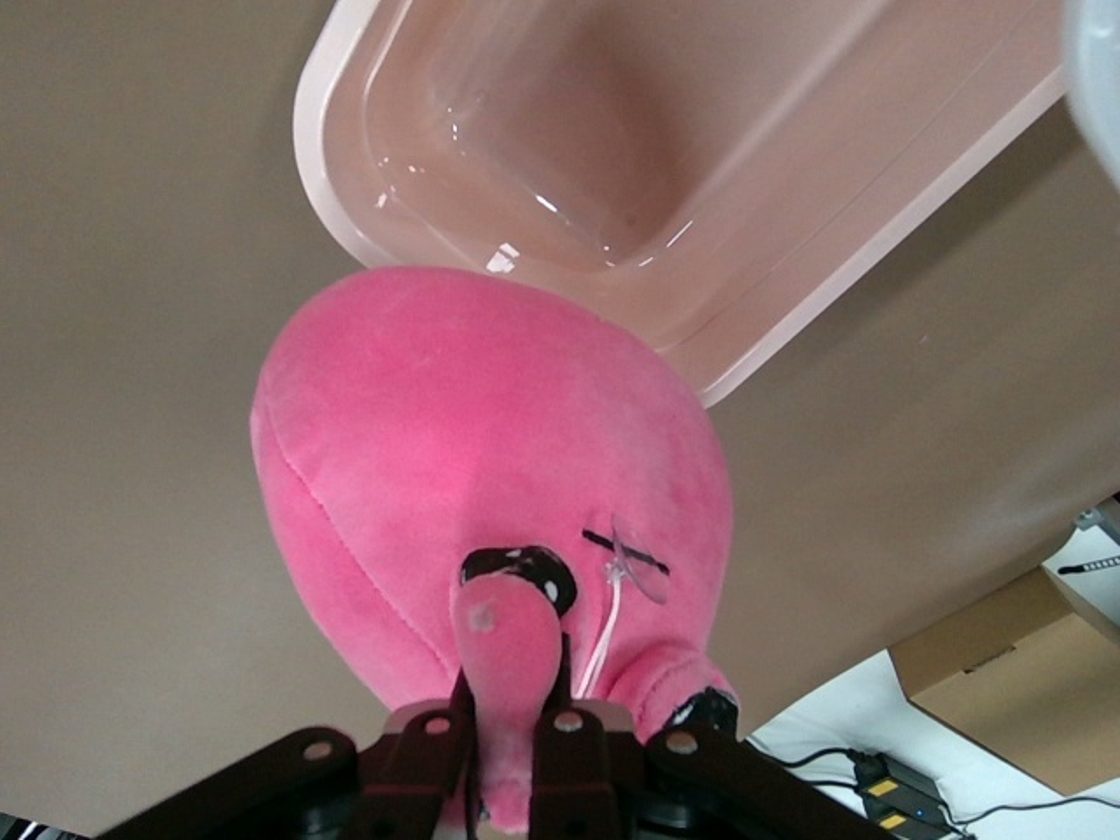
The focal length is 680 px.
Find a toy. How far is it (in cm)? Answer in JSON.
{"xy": [492, 473], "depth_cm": 16.9}
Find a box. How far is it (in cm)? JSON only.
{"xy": [1017, 672], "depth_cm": 60.6}
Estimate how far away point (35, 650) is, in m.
0.693
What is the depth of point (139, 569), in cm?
62.3
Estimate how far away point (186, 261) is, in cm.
45.2
